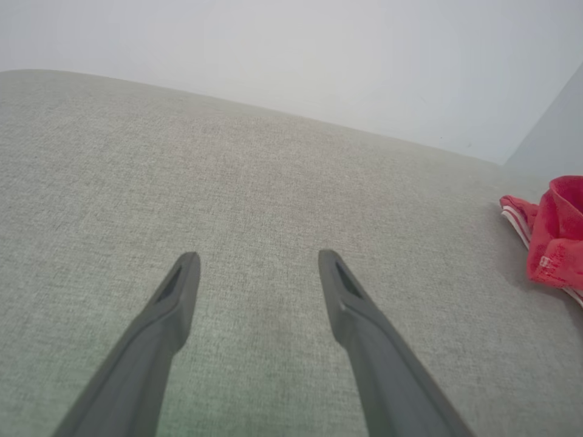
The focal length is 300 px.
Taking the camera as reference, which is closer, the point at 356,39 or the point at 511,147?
the point at 356,39

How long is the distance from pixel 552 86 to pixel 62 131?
2.630 ft

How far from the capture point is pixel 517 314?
202 mm

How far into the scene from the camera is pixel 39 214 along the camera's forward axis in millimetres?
167

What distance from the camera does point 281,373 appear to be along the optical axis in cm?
14.1

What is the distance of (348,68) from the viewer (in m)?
0.548

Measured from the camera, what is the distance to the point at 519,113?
61.8cm

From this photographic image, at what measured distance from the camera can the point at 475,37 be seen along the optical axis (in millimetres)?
523

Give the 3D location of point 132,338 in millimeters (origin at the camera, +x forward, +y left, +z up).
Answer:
(66, 37, -28)

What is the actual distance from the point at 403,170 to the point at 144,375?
11.62 inches

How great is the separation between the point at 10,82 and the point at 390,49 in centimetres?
57.0

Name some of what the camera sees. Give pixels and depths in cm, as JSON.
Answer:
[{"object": "shirt", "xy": [579, 243], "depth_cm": 20.1}, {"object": "pale wall", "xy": [300, 54], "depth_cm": 52.8}]

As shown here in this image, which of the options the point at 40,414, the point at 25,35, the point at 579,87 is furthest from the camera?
the point at 579,87

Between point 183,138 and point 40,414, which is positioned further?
point 183,138

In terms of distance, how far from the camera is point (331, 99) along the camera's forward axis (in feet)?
1.905

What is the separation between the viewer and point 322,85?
564mm

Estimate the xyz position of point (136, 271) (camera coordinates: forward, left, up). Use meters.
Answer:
(0.157, 0.085, -0.029)

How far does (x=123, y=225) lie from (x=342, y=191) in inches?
6.55
